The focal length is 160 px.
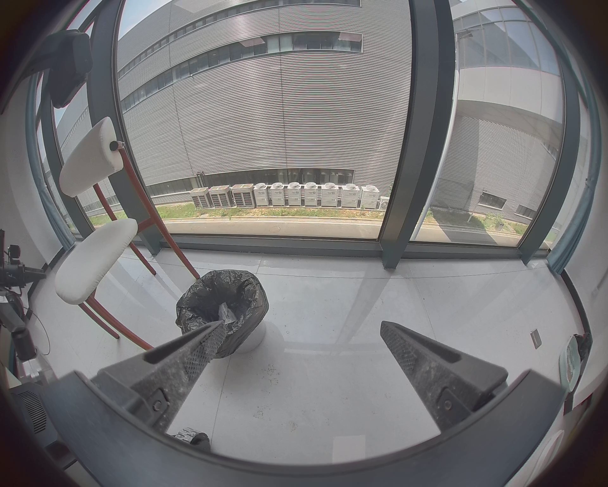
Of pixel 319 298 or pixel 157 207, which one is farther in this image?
pixel 157 207

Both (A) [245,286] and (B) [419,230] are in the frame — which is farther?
(B) [419,230]

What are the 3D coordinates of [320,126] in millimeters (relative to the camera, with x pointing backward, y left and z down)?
(-543, -66, -456)

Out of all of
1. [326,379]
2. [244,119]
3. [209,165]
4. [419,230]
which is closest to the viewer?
[326,379]

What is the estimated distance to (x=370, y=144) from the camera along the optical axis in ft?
1.86

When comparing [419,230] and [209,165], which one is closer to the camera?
[209,165]

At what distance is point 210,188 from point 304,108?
581 millimetres

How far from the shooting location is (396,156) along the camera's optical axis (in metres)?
0.58

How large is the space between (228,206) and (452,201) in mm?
1202

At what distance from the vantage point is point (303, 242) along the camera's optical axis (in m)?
0.88

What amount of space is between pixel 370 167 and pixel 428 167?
0.24 metres

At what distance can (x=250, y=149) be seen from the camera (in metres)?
0.62

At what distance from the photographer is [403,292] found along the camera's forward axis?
669 millimetres

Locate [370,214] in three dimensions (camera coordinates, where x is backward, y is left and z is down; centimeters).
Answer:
(-77.9, -33.7, -15.5)

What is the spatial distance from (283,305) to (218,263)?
455 mm

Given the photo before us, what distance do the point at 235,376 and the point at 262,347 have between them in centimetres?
14.0

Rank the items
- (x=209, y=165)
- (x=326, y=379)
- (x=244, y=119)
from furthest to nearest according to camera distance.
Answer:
1. (x=209, y=165)
2. (x=244, y=119)
3. (x=326, y=379)

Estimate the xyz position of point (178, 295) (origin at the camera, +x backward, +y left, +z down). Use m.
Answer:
(-0.681, 0.626, 0.251)

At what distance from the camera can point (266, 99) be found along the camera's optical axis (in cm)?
48.3

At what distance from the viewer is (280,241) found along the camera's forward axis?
2.924ft

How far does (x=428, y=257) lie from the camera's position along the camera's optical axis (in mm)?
811

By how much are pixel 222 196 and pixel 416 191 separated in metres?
0.87

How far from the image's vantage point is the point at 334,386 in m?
0.42
